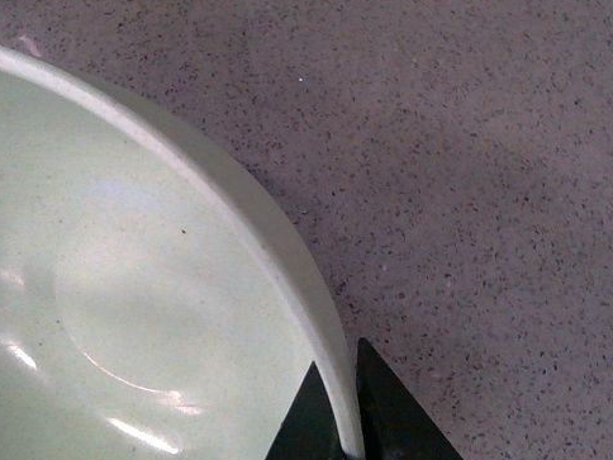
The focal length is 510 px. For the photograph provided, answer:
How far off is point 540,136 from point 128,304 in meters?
0.233

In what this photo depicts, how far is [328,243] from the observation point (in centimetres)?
25.6

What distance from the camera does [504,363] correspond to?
24.5cm

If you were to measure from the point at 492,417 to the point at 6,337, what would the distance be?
0.208 meters

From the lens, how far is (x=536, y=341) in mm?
248

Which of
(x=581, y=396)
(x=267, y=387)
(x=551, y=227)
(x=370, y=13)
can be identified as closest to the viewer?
(x=267, y=387)

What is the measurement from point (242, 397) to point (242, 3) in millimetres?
234

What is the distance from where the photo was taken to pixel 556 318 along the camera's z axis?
0.824 feet

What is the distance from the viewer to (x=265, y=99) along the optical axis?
0.899 ft

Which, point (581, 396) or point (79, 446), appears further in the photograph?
point (581, 396)

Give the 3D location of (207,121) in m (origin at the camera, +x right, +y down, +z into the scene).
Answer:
(-0.053, -0.058, 0.269)

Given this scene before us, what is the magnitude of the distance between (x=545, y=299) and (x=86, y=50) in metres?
0.277

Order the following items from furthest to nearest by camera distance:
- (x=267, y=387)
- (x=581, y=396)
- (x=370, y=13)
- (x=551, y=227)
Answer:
(x=370, y=13) > (x=551, y=227) > (x=581, y=396) > (x=267, y=387)

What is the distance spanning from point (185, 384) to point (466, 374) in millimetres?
154

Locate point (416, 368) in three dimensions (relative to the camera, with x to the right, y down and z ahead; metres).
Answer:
(0.053, 0.066, 0.243)

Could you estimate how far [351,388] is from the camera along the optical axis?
8.1 centimetres

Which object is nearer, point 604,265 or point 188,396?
point 188,396

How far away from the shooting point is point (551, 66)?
11.22 inches

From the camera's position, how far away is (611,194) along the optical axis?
0.268 m

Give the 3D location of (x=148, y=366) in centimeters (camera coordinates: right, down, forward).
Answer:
(-4.5, 3.9, 14.1)

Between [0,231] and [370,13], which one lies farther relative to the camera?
[370,13]

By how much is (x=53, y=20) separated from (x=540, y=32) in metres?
0.276

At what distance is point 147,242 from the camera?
0.129 m
